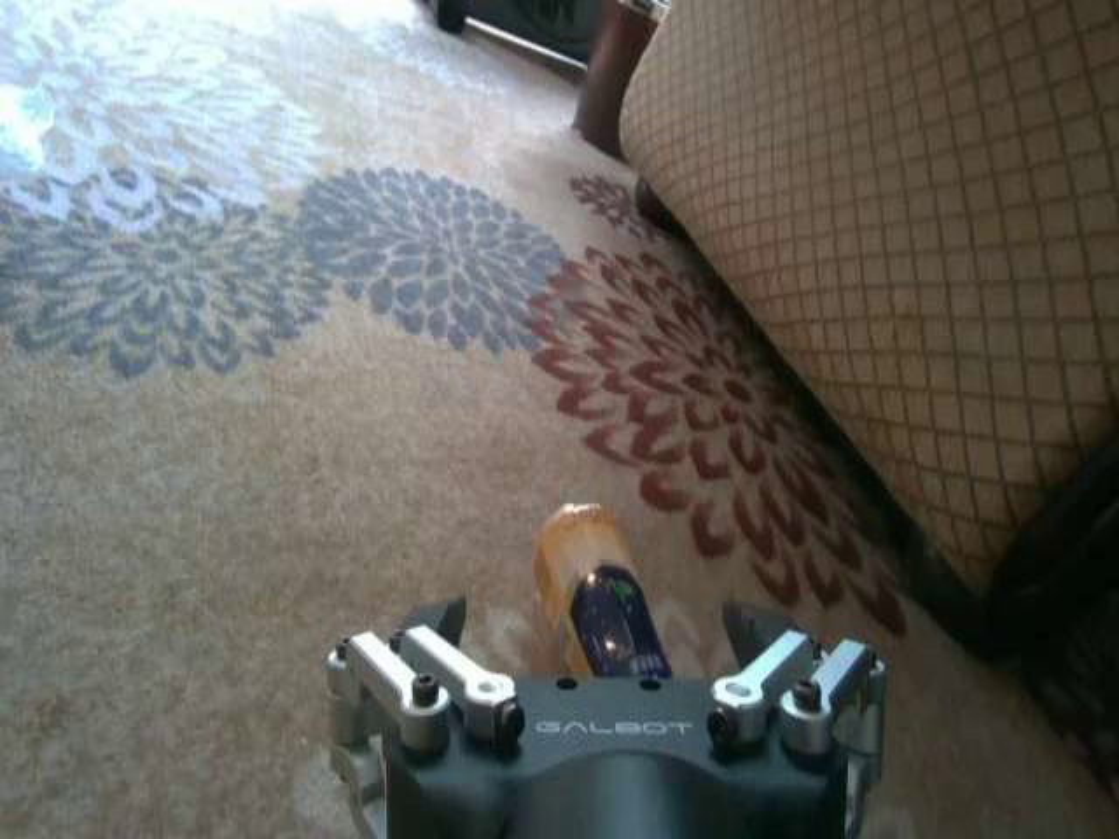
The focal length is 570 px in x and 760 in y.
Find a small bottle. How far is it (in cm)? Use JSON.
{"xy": [591, 598], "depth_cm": 35.1}
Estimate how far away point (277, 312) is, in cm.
52.0
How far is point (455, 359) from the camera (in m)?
0.562
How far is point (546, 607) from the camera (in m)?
0.387
